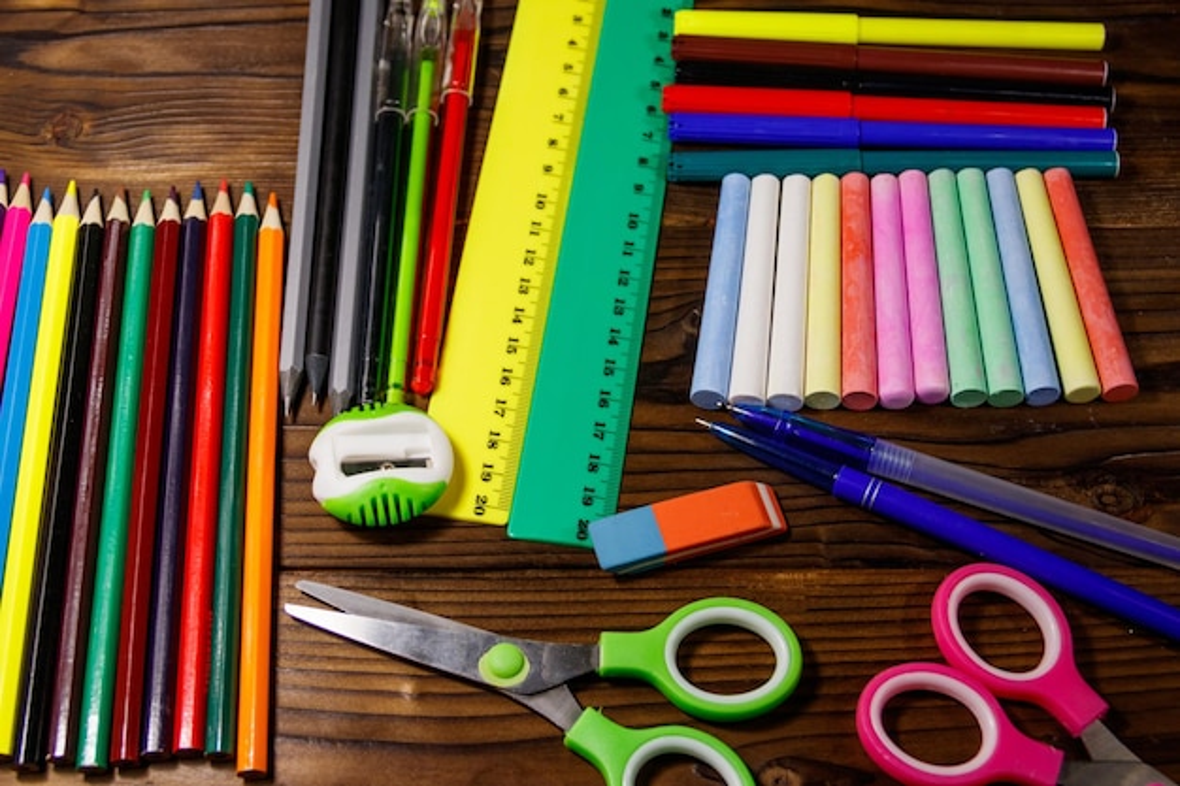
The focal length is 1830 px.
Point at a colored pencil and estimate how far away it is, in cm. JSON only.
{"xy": [261, 509], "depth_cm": 54.4}
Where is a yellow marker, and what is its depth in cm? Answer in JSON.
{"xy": [890, 29], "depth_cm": 64.2}
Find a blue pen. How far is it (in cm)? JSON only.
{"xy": [879, 134], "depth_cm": 62.1}
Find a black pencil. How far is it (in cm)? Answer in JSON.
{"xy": [59, 506], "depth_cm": 54.0}
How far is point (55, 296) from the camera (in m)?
0.571
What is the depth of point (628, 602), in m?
0.541
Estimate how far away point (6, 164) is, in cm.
61.8
